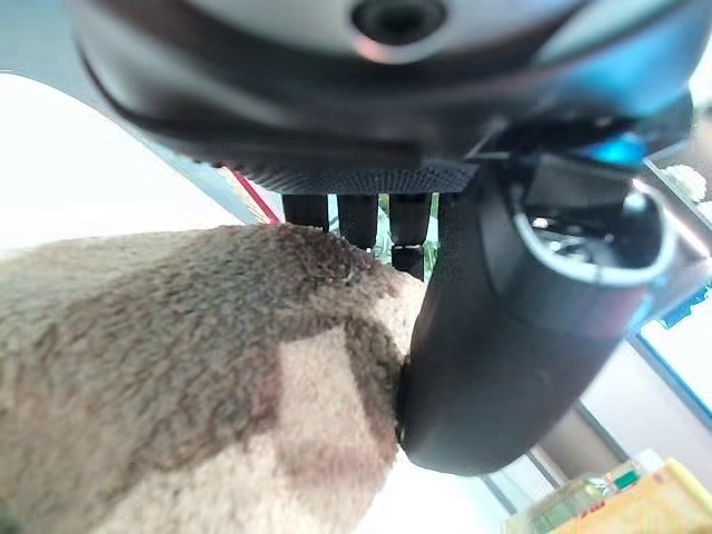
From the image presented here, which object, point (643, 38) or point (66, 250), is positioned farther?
point (66, 250)

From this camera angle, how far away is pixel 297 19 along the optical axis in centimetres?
3.9

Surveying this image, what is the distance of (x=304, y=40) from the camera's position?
42mm

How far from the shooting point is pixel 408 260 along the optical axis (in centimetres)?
14.6

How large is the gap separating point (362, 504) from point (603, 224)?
71mm

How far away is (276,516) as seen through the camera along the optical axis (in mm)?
61

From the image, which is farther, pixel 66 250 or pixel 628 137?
pixel 66 250

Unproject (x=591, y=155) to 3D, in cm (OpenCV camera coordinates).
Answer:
(3.2, -1.8, 4.9)

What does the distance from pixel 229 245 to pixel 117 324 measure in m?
0.028

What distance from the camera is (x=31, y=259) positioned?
0.066 meters

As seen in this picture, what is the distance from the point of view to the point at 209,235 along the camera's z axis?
81 mm

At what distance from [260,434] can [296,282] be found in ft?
0.110

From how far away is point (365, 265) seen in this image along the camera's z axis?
0.091 m

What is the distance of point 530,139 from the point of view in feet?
0.171

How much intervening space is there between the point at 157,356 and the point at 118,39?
4.8 cm

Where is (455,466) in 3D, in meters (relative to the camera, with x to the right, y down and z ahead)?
(0.019, 0.042, 0.076)

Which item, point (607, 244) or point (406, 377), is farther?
point (406, 377)

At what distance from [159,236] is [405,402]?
69 millimetres

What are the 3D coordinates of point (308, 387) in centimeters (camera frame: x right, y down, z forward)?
(-1.4, 2.3, 7.2)

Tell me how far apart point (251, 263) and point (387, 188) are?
3.6cm

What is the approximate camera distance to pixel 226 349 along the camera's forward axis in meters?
0.067
